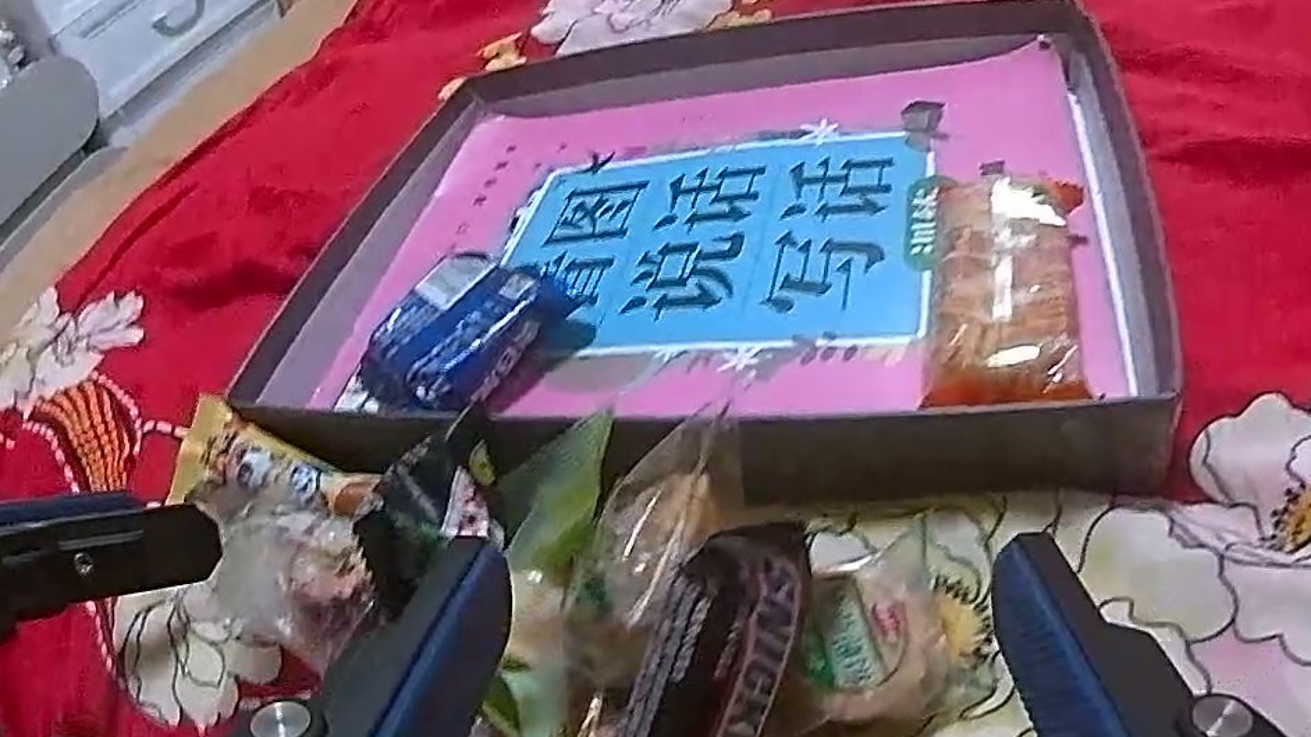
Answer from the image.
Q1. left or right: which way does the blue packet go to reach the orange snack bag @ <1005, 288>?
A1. right

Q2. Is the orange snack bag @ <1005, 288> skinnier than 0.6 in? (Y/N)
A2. N.

